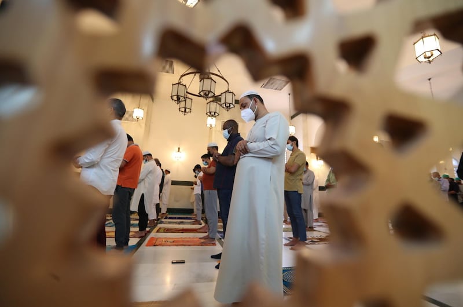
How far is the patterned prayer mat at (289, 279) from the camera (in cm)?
126.9
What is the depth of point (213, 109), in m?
4.18
